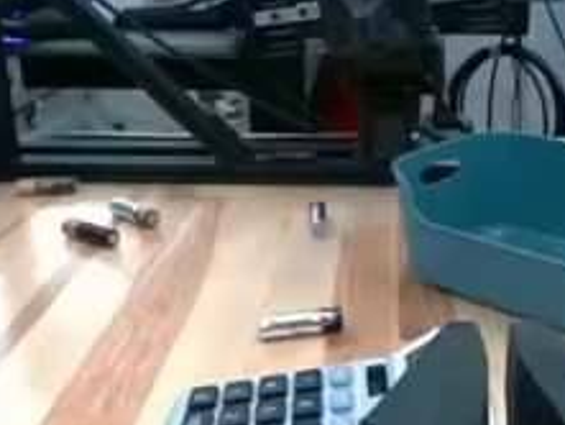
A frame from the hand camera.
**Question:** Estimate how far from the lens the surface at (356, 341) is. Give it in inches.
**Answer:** 19.1

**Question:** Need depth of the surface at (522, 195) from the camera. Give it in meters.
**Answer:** 0.605

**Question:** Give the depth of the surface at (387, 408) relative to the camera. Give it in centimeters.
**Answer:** 7.8

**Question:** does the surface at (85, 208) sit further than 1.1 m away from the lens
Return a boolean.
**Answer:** False

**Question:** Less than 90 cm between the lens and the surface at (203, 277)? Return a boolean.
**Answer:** True

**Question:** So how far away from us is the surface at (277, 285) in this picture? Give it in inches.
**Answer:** 22.1

